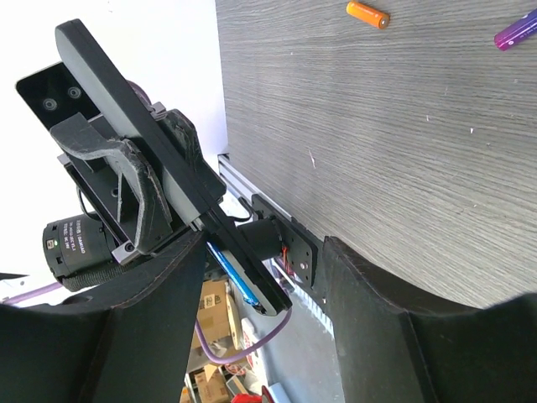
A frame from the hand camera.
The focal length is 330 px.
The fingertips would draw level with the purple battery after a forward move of 9.0 cm.
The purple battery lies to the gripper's right.
